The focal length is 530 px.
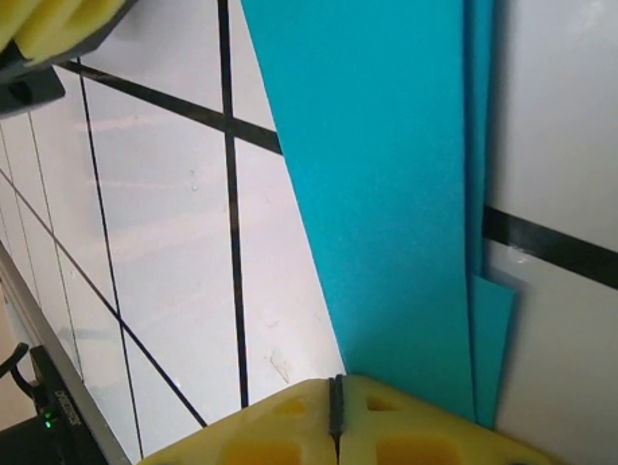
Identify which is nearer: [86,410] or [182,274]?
[182,274]

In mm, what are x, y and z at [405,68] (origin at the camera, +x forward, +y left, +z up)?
(63, -12, 20)

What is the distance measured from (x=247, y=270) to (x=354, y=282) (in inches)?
1.64

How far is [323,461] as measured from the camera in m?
0.065

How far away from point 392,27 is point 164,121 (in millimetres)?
86

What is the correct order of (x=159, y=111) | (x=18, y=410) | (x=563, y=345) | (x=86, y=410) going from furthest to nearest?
(x=18, y=410) → (x=86, y=410) → (x=159, y=111) → (x=563, y=345)

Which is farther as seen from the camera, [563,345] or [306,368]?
[306,368]

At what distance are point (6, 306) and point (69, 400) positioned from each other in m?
0.305

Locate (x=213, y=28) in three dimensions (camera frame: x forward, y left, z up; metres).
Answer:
(0.103, 0.019, 0.040)

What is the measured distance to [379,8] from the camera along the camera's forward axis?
0.063 metres

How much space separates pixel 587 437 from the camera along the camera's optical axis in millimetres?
61

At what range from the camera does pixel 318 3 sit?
0.235 ft

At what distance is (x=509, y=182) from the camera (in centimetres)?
6.0

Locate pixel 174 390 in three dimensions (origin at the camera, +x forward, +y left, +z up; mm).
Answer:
(188, 47, -54)

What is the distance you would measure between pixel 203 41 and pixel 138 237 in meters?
0.086

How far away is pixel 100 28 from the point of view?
9.9cm

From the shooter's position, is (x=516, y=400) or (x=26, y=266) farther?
(x=26, y=266)

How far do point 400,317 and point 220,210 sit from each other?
59 mm

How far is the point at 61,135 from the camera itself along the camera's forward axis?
22.4 cm

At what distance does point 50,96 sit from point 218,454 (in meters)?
0.096

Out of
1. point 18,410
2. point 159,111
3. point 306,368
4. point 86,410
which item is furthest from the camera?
point 18,410

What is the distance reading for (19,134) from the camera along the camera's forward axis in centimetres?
30.3

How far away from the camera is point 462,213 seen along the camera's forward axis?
0.207 feet
